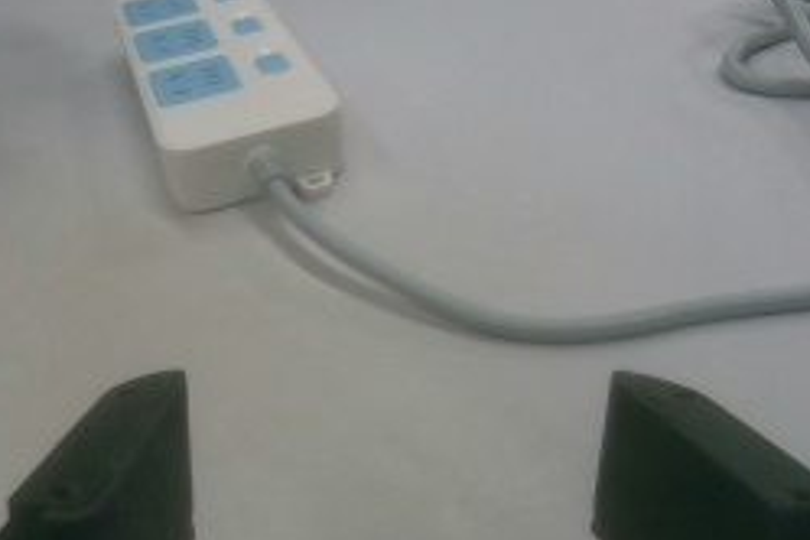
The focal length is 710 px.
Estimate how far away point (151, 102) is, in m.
0.267
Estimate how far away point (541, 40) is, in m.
0.332
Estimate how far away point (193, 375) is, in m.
0.216
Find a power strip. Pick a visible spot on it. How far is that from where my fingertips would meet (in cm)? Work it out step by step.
Where the fingertips would meet: at (389, 411), depth ≈ 11.2 cm
Power strip: at (235, 95), depth ≈ 26.4 cm
Ahead = object depth − fingertip depth = 26.4 − 11.2 = 15.2 cm
Right of the fingertips ≈ -4.5 cm
Down from the fingertips ≈ -10.9 cm
Straight-line distance = √(ahead² + right² + down²) = √(15.2² + (-4.5)² + (-10.9)²) = 19.2 cm
